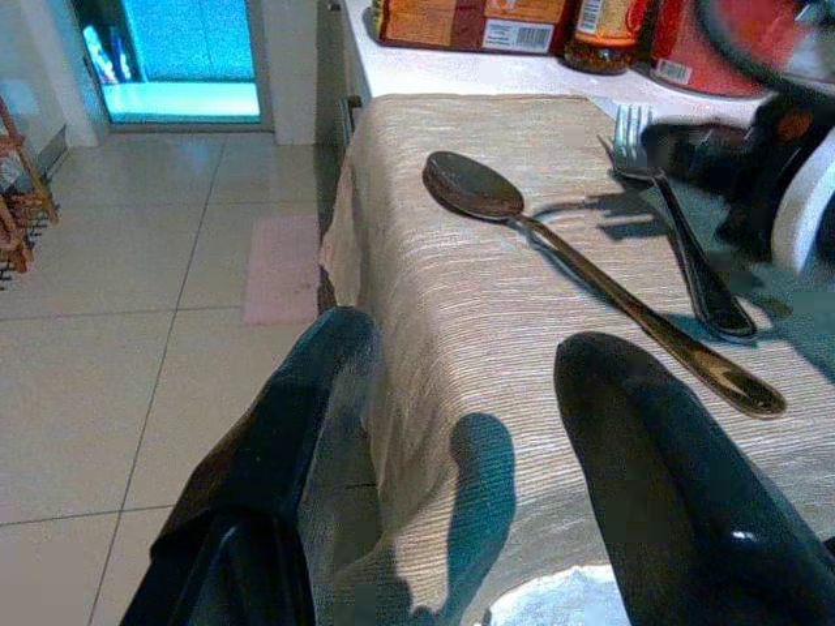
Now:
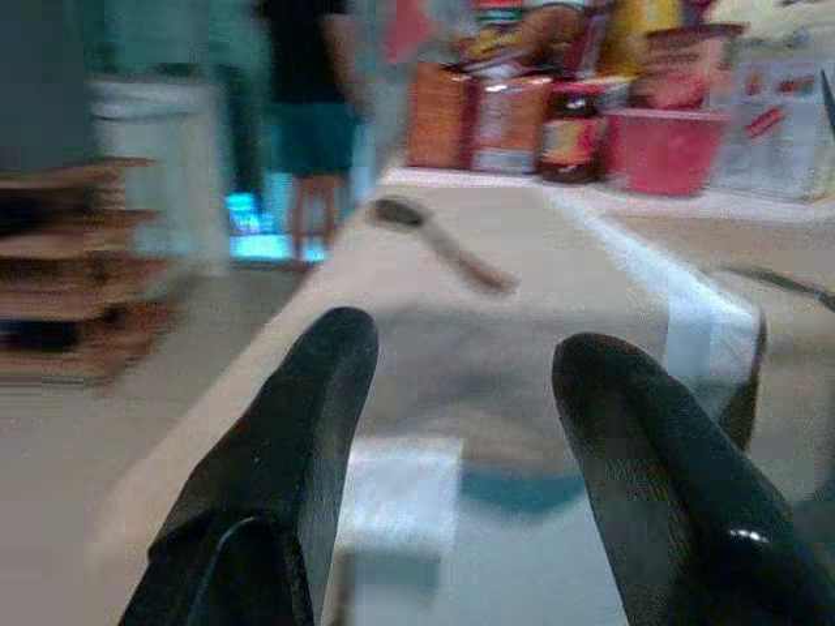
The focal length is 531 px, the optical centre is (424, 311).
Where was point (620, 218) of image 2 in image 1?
hidden
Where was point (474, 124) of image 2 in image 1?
out of view
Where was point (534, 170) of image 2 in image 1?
[550, 50]
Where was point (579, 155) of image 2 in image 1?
[622, 36]
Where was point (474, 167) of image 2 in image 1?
[478, 47]
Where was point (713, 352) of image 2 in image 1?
out of view
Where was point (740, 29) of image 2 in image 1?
out of view
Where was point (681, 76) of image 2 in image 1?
out of view
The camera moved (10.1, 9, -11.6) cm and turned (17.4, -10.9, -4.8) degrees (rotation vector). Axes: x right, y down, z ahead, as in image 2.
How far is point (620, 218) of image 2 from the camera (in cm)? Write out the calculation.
Same point in image 1: hidden, so can't triangulate
Estimated depth ~ 44.3 cm
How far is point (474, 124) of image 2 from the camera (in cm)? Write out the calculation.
Same point in image 1: out of view, so can't triangulate
Estimated depth ~ 61.0 cm
